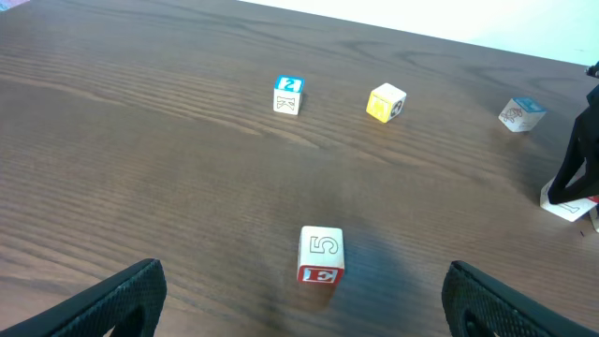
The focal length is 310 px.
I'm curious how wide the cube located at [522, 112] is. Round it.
4 centimeters
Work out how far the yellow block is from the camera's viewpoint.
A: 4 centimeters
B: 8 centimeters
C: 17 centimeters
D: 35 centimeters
D
